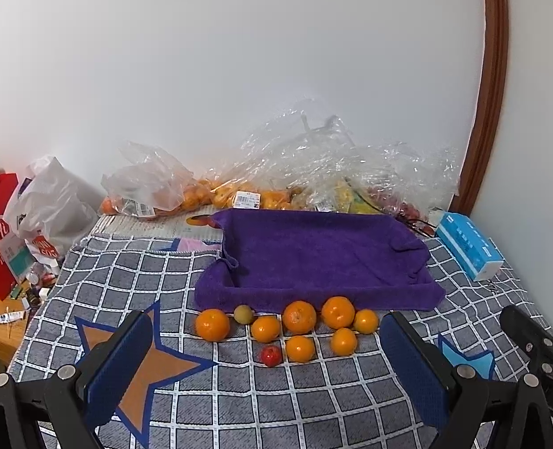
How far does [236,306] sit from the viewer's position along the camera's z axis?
0.337 meters

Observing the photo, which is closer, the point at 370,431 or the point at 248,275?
the point at 370,431

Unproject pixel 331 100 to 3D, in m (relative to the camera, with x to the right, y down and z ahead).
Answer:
(0.124, -0.275, 0.557)

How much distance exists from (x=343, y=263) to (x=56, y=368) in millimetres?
455

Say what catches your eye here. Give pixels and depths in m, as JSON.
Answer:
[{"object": "white bag", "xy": [50, 211], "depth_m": 0.439}, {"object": "blue tissue pack", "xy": [469, 245], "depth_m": 0.440}, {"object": "small red fruit", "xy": [270, 356], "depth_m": 0.277}, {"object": "small yellow-green fruit", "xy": [243, 313], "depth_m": 0.324}, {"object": "purple towel-lined tray", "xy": [316, 256], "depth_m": 0.457}]

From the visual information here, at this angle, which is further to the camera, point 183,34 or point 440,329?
point 183,34

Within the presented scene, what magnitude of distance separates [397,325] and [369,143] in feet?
1.977

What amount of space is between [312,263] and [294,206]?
15.3 cm

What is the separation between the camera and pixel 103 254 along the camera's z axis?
0.389 meters

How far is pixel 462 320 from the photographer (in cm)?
33.5

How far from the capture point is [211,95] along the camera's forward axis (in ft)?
1.707

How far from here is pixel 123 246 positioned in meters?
0.412

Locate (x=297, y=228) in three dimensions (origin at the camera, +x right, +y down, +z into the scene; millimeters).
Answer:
(39, 8, 512)

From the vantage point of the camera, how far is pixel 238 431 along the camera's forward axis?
0.203 m

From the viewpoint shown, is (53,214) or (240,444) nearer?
(240,444)

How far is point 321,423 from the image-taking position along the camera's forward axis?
216mm

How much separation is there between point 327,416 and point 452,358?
20.5 centimetres

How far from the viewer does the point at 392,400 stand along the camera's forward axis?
0.239 meters
